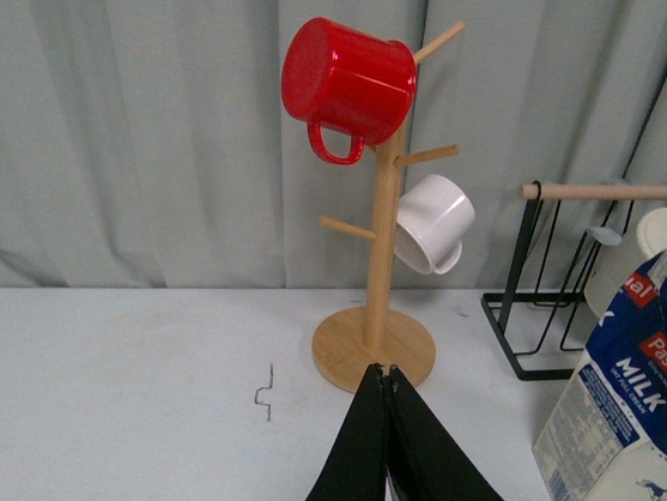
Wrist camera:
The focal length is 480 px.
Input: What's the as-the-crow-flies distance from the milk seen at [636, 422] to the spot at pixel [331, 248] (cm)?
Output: 33.3 cm
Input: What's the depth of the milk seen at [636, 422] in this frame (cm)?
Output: 28.6 cm
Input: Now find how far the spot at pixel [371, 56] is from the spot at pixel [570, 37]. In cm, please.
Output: 22.8 cm
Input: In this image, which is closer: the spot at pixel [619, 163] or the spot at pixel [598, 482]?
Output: the spot at pixel [598, 482]
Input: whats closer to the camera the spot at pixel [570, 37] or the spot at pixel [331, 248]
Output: the spot at pixel [570, 37]
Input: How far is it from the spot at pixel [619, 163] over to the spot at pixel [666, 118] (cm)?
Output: 5.6 cm
